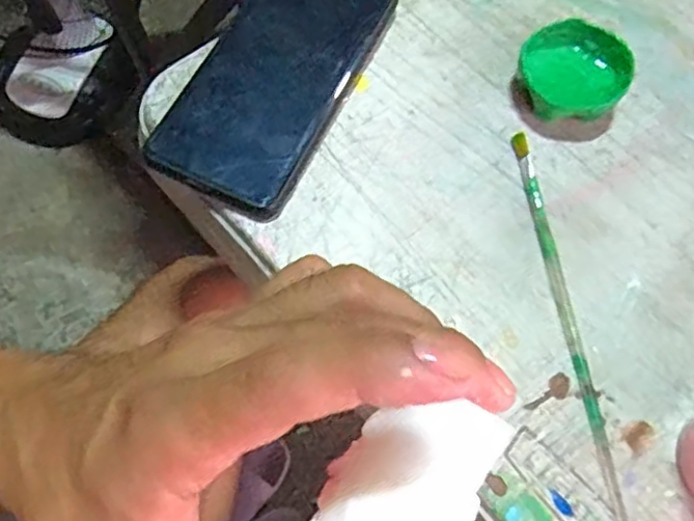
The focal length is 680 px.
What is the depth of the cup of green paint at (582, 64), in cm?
35.7
